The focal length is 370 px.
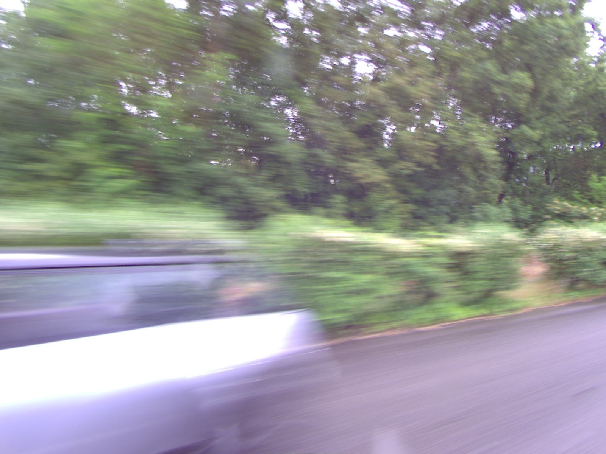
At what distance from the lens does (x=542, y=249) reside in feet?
30.0

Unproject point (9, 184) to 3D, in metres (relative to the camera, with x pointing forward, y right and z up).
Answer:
(8.83, -6.86, 0.96)

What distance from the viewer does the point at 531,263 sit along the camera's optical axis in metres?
19.0

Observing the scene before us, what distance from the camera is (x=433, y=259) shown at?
6.55 meters

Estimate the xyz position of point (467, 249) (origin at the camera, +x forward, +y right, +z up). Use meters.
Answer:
(7.14, 3.18, -0.42)

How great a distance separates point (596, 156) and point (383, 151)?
2006 centimetres

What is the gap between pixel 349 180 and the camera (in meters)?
15.7

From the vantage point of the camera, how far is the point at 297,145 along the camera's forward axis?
15123 mm

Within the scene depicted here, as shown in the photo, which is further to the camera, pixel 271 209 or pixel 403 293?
pixel 271 209

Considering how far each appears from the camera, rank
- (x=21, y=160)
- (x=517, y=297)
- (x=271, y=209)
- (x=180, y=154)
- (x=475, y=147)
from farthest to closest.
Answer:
(x=475, y=147), (x=271, y=209), (x=180, y=154), (x=21, y=160), (x=517, y=297)

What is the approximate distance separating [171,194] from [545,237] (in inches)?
387

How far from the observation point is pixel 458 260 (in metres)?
6.97

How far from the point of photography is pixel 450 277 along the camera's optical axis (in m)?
6.82

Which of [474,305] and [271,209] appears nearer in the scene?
[474,305]

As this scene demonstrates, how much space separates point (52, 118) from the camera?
9.87m

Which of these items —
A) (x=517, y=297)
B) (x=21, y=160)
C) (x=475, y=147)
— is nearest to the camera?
(x=517, y=297)

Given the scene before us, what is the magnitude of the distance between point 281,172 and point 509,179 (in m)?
18.8

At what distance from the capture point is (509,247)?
759 cm

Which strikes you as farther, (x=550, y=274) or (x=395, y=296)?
(x=550, y=274)

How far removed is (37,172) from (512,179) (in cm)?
2608

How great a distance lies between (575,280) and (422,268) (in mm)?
7626

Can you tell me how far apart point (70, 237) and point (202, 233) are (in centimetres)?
136

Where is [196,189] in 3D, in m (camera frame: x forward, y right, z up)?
(11.17, -3.18, 1.07)
